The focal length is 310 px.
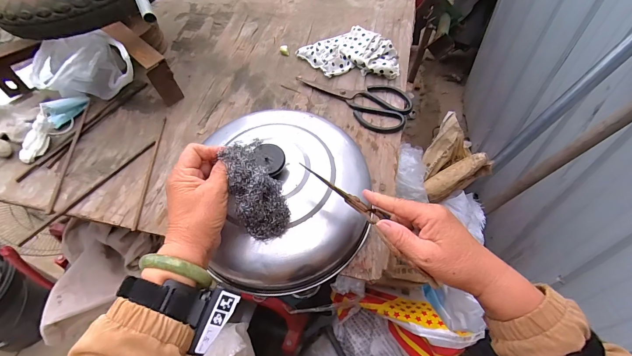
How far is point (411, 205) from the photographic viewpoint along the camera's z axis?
0.332m

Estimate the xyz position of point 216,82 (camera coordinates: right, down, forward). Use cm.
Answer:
(-20.4, -19.6, 63.4)

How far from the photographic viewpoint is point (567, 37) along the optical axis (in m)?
1.019

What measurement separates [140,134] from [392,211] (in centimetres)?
48.6

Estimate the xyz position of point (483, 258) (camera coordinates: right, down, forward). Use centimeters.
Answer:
(16.5, 7.9, 30.4)

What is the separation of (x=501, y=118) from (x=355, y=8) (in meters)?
1.067

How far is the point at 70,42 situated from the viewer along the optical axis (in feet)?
1.732

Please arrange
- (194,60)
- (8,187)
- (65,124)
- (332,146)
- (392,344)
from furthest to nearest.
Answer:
1. (392,344)
2. (194,60)
3. (65,124)
4. (8,187)
5. (332,146)

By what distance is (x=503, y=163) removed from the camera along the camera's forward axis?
0.895m

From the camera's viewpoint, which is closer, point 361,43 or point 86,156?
point 86,156

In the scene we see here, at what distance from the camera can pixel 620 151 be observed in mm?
745

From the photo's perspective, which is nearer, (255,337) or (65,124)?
(65,124)

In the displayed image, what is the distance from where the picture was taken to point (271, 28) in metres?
0.721

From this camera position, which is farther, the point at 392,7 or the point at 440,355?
the point at 440,355

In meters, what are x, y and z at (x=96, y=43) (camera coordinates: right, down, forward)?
(-0.367, -0.225, 0.516)

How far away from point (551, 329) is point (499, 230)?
1.060 metres

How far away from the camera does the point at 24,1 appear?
46.3 cm

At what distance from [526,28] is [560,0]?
22.9cm

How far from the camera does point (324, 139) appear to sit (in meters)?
0.459

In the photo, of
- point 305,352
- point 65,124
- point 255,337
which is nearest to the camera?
point 65,124

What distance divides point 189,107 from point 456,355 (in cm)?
87.0

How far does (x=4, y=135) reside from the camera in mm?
558

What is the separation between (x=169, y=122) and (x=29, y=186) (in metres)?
0.243
